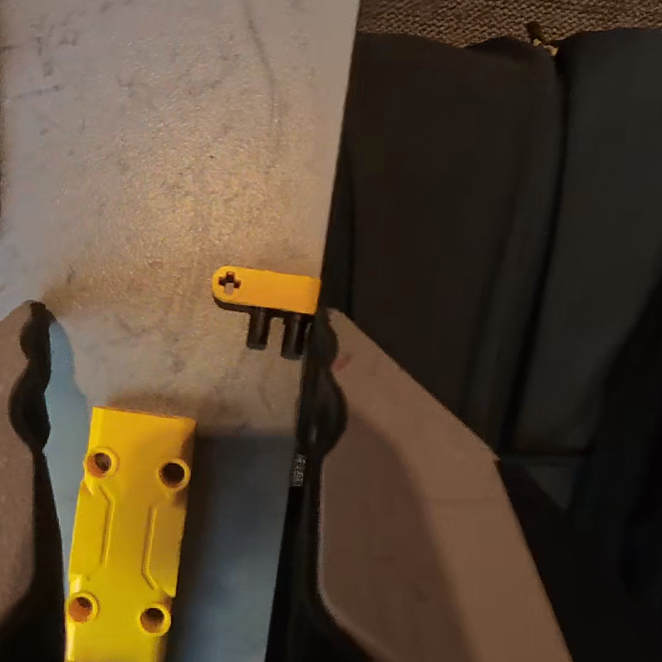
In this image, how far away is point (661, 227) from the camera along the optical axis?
0.269 m

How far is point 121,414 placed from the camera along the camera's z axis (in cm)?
13.9

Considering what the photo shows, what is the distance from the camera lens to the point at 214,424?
0.491 ft

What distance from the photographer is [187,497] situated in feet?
0.463

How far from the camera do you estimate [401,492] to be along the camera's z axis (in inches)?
3.51

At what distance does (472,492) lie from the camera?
9.1cm
